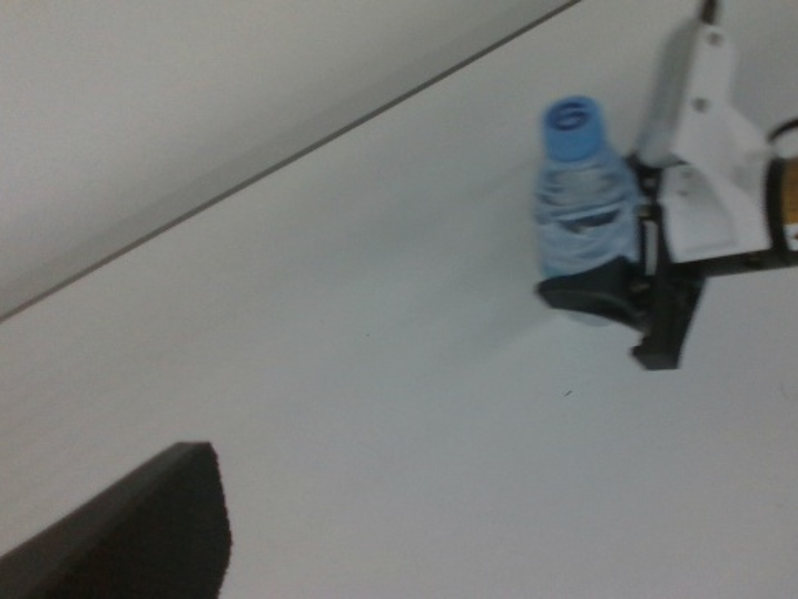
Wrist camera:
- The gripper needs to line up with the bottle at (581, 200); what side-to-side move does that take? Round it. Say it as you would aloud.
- Right four centimetres.
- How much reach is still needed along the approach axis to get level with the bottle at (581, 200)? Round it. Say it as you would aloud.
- Twenty-seven centimetres.
